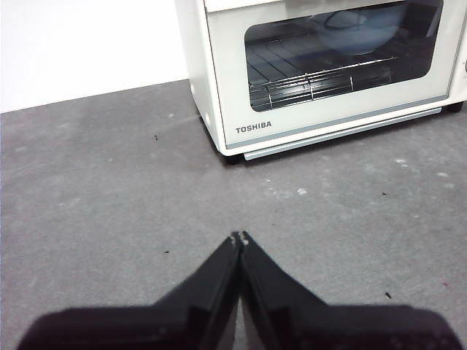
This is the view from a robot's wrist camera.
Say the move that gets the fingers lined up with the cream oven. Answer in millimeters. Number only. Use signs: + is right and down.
[88, -49]

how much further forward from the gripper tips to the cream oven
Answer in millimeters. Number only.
275

